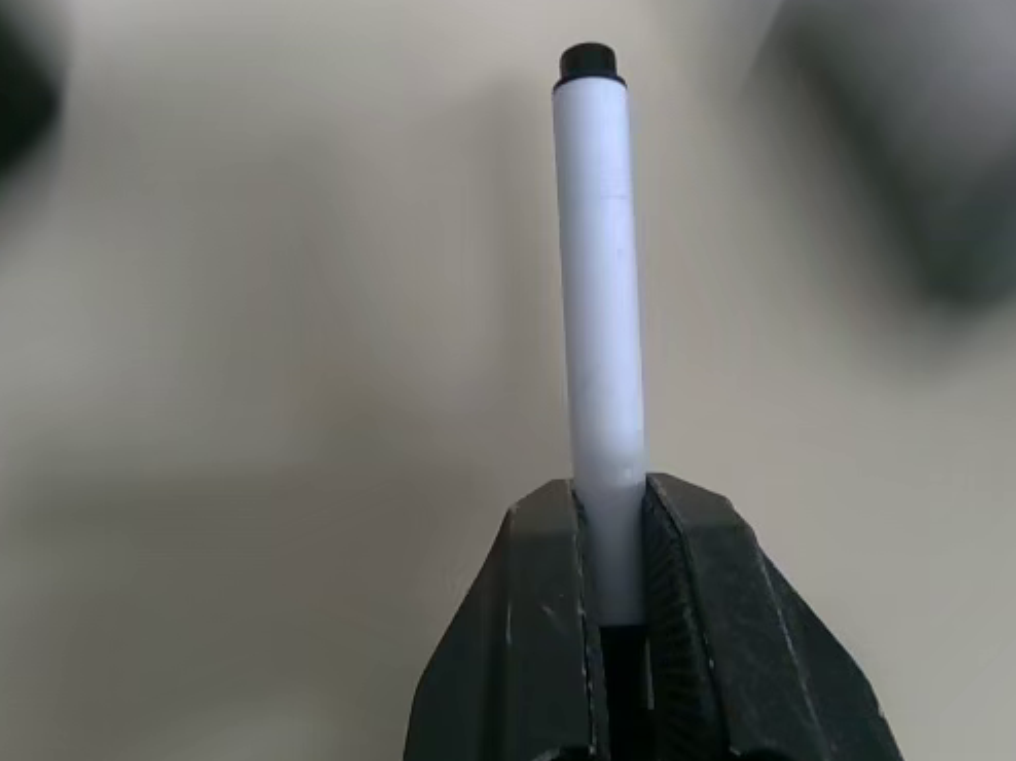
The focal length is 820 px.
The longest measurement of the slim white-bodied marker at (x=591, y=120) is around 6.5 cm.
Relative to the camera, the slim white-bodied marker at (x=591, y=120) sits at a depth of 9.1 cm.
